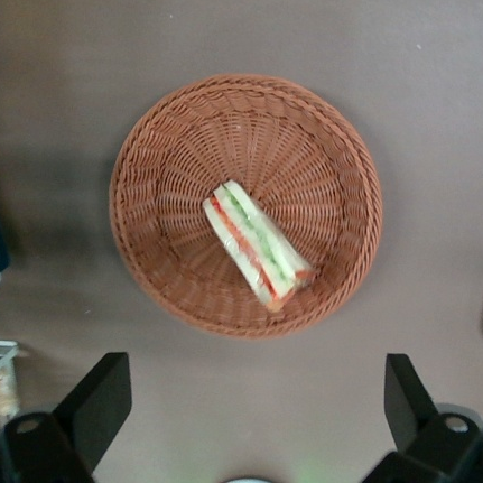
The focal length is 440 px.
Along where the gripper points, the separation between its tips and the basket seen at (261, 132) is 33.6 centimeters.
